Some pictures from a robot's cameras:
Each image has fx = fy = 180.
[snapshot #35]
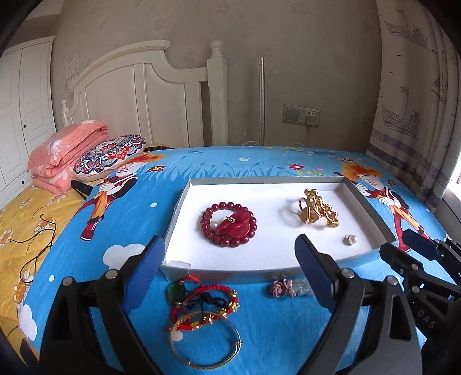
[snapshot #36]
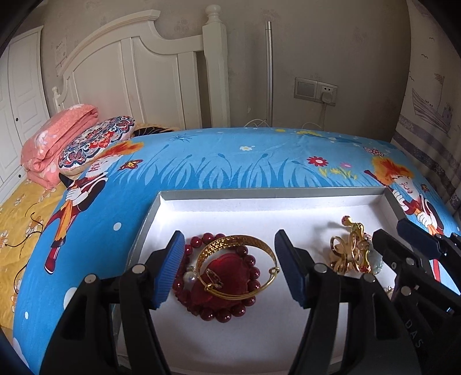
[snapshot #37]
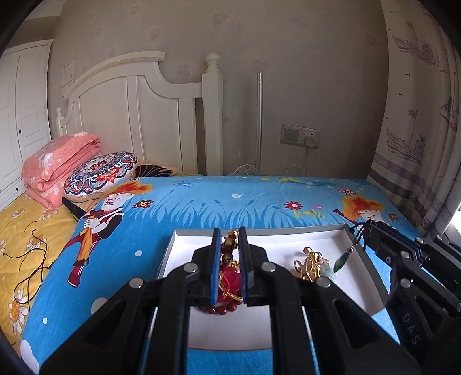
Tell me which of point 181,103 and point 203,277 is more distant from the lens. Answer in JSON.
{"answer": "point 181,103"}
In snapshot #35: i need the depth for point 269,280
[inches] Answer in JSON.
{"answer_in": 6.4}
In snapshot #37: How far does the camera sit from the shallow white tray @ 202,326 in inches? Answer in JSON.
{"answer_in": 6.2}
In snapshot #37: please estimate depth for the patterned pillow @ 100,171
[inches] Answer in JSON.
{"answer_in": 21.6}
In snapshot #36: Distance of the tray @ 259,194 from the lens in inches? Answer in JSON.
{"answer_in": 7.2}
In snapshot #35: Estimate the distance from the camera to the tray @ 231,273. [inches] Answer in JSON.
{"answer_in": 6.0}
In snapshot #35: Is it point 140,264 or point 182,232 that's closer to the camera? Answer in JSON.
{"answer": "point 140,264"}
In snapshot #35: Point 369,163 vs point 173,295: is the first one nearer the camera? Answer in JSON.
{"answer": false}
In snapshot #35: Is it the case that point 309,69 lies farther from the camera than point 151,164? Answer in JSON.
{"answer": true}
